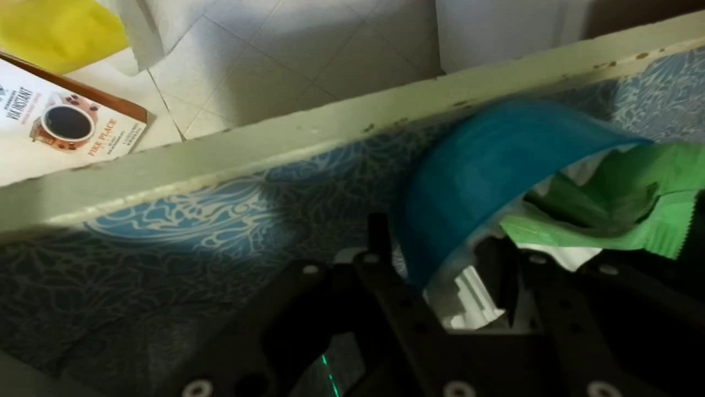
the depth at point (438,110)? A rough figure will do. -> ~16 centimeters
Let me know the depth of point (660,199). A rough figure will do. -> ~14 centimeters
At which pixel can you see the green packet, and how far away, in cm? It may not be in the frame, in which case answer "none". -> (612,215), 15 centimeters
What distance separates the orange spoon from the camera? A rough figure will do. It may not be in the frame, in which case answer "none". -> none
